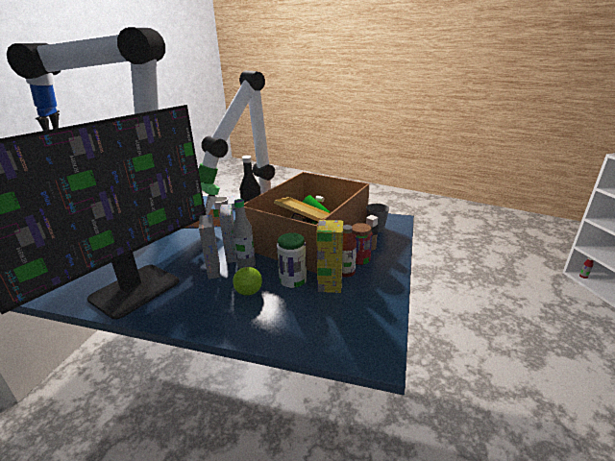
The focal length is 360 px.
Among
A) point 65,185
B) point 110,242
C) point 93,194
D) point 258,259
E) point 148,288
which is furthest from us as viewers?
point 258,259

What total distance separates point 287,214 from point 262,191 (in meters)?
0.142

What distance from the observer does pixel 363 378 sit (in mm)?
804

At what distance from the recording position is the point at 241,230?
3.693 ft

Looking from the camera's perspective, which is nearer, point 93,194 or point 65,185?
point 65,185

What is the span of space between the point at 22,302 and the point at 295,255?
0.668m

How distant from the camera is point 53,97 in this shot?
125.0 cm

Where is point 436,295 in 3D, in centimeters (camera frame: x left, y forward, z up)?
(-76.2, 214.4, -38.2)

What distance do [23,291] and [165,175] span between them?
455mm

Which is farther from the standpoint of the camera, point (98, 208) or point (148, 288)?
point (148, 288)

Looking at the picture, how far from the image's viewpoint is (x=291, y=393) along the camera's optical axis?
5.175 feet

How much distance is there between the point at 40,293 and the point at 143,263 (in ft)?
1.201

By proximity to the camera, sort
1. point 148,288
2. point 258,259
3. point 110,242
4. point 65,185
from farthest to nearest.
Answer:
point 258,259
point 148,288
point 110,242
point 65,185

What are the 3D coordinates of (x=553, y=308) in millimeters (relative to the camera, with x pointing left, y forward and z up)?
(-1362, 2017, -434)

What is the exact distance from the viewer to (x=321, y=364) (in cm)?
83.9

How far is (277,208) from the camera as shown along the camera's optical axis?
4.636 feet

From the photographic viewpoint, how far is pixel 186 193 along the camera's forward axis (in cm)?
116.2

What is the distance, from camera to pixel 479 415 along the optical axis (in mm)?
1467

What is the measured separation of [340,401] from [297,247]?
2.818 ft

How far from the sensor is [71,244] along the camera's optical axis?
0.912m

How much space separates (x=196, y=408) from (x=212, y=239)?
0.860 metres

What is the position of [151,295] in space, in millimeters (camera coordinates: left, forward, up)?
(457, 1065, -190)
